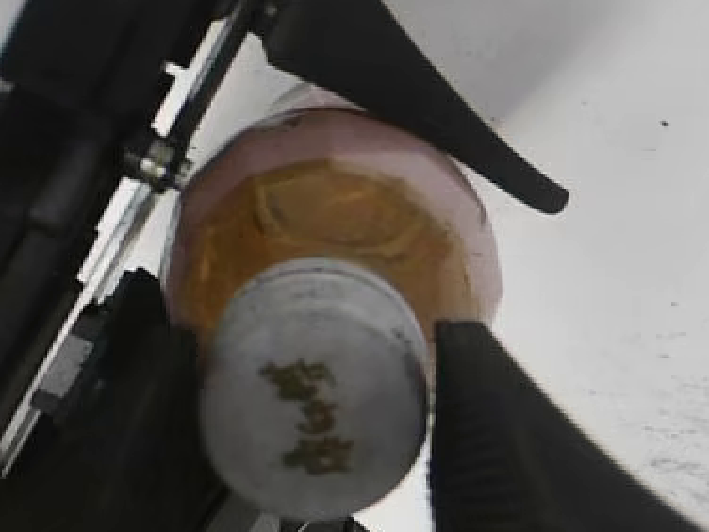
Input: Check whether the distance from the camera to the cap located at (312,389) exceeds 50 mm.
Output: yes
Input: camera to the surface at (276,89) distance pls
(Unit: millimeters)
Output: roughly 313 mm
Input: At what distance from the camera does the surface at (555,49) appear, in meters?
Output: roughly 0.311 m
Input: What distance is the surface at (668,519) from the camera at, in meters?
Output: roughly 0.078 m
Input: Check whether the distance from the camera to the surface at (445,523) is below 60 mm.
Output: no
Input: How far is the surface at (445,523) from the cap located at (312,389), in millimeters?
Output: roughly 23 mm
